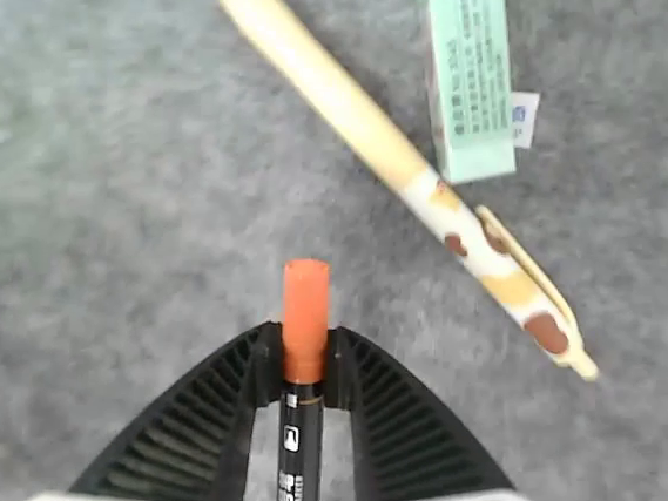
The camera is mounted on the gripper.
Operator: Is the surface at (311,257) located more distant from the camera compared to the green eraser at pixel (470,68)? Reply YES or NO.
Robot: YES.
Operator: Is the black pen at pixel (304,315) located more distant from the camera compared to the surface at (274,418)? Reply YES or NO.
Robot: NO.
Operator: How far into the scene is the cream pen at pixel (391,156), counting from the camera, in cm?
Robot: 13.0 centimeters.
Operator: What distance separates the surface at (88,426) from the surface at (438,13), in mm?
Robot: 148 millimeters.
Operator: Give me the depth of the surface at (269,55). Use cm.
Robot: 12.6 centimeters.
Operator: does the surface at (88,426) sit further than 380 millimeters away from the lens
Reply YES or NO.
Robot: NO.
